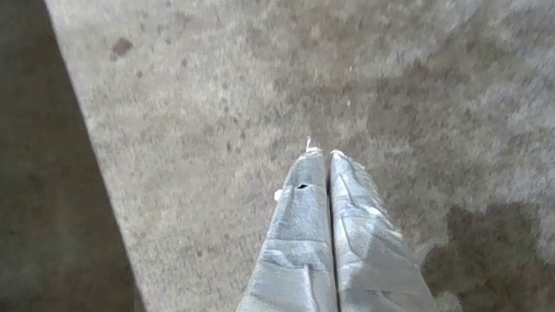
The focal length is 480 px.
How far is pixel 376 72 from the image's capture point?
1.874ft

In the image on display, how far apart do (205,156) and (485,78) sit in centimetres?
34.3

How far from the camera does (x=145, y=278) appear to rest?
0.558 meters

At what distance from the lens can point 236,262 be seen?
560 mm

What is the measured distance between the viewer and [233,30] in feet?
1.879

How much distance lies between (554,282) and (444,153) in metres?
0.206

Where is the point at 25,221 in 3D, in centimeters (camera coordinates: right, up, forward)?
(-29.7, -7.8, 56.0)

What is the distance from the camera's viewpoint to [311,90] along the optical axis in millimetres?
570

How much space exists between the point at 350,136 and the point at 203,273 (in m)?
0.237

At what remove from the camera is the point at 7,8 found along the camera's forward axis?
0.572m

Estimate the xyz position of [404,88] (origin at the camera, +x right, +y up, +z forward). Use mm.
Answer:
(149, 79, 570)

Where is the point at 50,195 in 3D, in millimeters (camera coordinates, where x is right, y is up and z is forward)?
(-267, -48, 561)

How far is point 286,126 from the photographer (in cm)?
56.8

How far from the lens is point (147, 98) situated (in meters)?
0.568

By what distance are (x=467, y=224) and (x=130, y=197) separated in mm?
400

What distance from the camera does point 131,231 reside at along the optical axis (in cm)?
56.0

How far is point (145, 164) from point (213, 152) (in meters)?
0.082

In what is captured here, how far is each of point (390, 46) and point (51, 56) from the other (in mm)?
397
